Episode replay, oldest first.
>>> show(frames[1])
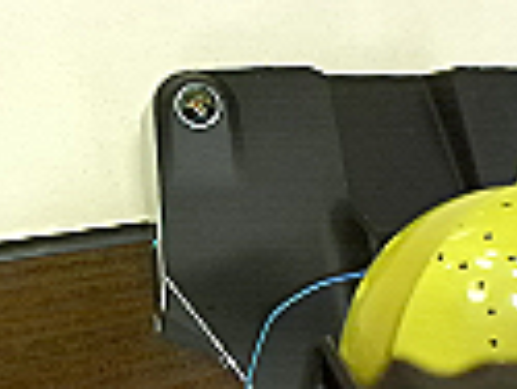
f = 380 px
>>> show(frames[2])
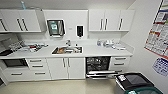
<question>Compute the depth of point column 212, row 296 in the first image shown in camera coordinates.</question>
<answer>16 in</answer>
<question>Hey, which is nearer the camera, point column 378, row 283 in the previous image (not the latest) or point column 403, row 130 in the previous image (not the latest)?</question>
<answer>Point column 378, row 283 in the previous image (not the latest)</answer>
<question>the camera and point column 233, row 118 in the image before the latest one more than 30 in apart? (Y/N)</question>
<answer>N</answer>
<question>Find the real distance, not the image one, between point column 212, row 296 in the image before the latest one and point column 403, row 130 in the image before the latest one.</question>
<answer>14 in</answer>
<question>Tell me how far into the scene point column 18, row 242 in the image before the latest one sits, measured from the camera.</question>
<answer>27 in</answer>
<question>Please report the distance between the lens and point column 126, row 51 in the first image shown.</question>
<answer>28 in</answer>
